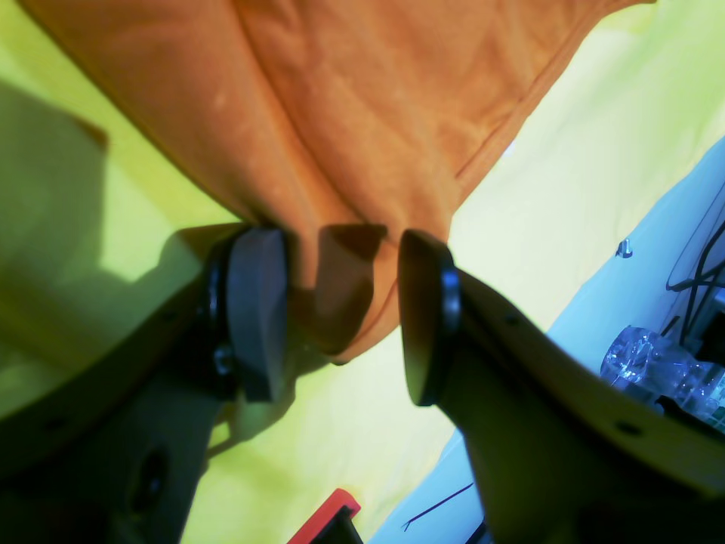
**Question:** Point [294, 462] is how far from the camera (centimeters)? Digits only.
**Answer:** 18.3

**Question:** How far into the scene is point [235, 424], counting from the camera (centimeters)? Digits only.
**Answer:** 14.6

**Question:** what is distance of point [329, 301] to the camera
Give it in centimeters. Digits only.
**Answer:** 12.8

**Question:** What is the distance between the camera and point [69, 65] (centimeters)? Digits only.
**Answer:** 8.1

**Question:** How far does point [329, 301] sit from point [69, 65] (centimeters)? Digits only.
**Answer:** 8.6

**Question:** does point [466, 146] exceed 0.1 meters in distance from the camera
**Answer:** yes

